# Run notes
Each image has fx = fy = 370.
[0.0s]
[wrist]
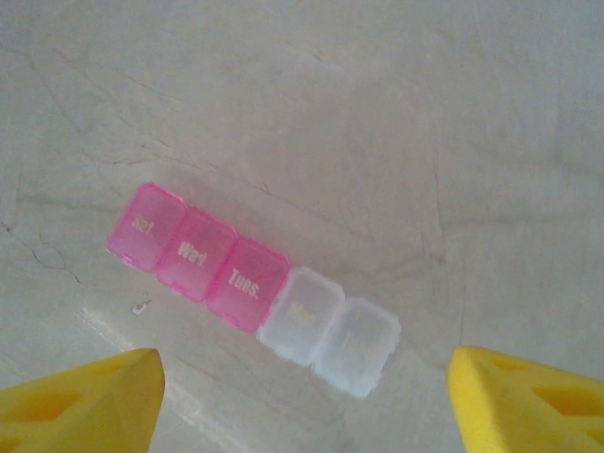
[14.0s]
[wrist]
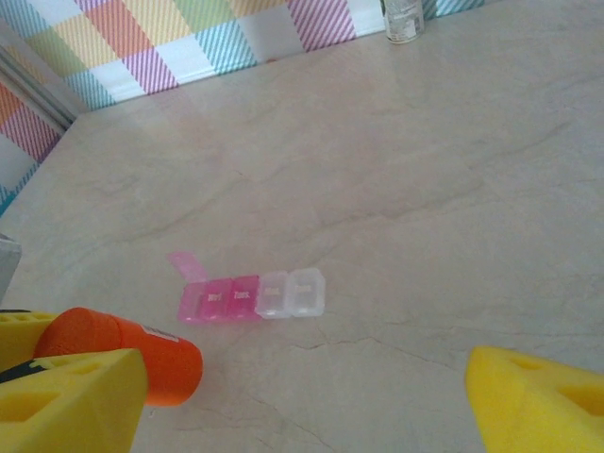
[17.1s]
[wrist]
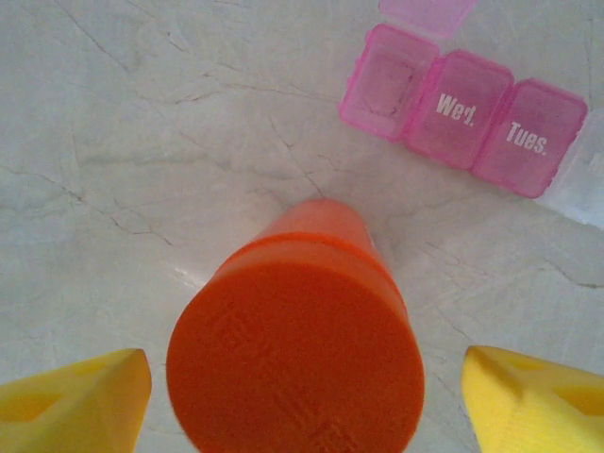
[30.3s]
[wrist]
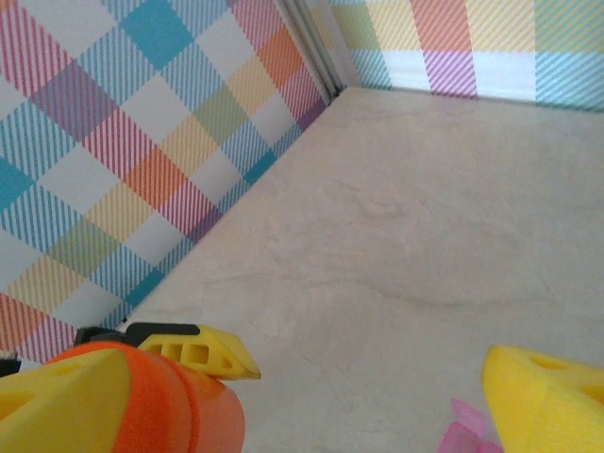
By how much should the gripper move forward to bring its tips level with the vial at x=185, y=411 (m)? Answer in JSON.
{"value_m": 0.009}
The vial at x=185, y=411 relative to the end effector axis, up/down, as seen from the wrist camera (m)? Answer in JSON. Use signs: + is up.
{"up_m": -0.029}
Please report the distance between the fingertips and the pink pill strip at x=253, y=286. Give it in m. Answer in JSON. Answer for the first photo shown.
{"value_m": 0.084}
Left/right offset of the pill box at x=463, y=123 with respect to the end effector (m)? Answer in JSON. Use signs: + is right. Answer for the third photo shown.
{"right_m": 0.060}
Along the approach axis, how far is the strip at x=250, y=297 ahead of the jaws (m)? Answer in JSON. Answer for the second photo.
{"value_m": 0.200}
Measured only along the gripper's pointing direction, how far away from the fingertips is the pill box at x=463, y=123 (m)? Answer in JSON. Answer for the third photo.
{"value_m": 0.074}
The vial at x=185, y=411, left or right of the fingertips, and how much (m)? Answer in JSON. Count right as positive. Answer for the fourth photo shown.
{"right_m": -0.036}
